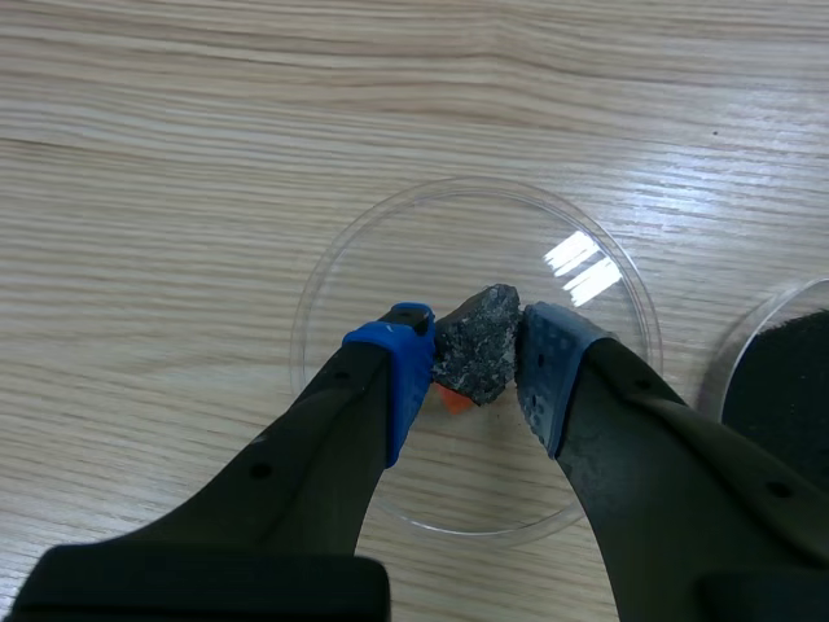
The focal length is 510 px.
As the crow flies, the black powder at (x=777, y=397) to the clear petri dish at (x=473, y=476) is 3.2 inches.
